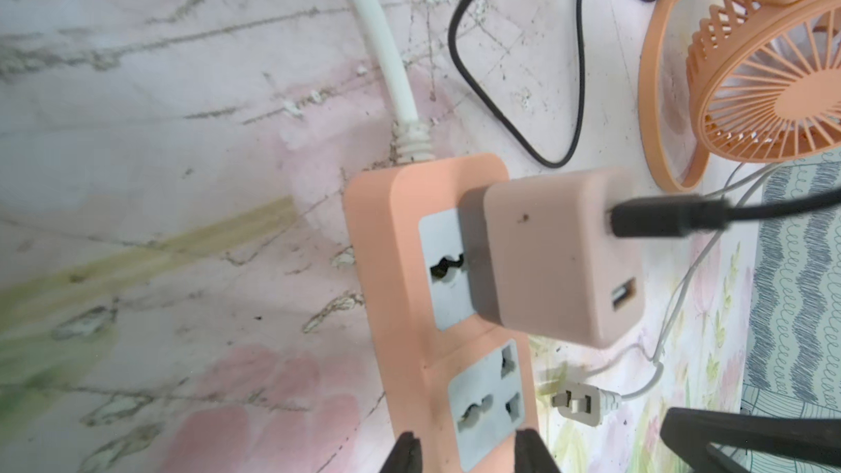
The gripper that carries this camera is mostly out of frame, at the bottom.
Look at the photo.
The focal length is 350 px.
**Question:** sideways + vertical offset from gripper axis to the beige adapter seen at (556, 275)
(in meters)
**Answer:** 0.021 m to the right, 0.046 m up

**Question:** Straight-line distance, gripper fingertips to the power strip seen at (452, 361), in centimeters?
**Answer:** 2.5 cm

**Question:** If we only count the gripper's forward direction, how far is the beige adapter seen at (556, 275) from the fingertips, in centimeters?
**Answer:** 0.9 cm

